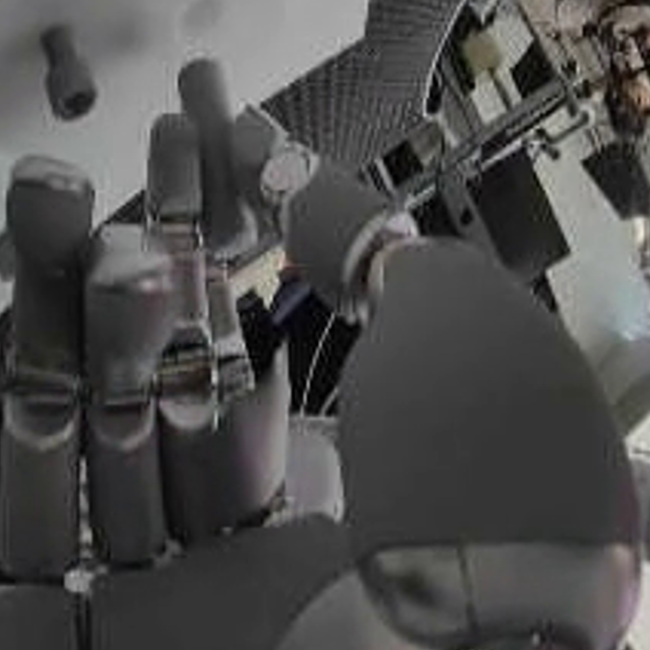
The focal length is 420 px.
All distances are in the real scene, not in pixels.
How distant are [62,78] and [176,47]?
2.23 inches

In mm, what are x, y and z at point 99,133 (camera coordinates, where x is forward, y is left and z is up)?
(146, 93, 63)

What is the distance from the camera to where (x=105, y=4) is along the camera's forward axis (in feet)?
0.306

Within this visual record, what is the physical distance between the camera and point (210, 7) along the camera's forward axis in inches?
4.92

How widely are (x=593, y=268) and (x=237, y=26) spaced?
4.001m

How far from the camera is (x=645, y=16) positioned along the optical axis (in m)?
1.673

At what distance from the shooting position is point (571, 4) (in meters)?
1.878

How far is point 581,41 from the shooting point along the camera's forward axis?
228.8 cm

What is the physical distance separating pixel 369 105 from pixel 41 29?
0.998ft

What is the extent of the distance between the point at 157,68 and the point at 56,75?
0.185 feet

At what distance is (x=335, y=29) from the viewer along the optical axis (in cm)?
19.6

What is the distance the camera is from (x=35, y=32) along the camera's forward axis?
0.083 meters

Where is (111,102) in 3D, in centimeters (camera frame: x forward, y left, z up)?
(13.4, 8.1, 6.7)

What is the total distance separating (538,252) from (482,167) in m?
0.270

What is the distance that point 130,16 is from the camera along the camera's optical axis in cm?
10.4

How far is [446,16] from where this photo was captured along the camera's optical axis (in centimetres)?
27.1

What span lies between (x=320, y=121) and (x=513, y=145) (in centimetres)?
110.9

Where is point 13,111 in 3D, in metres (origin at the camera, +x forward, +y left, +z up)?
(0.102, 0.101, 0.054)
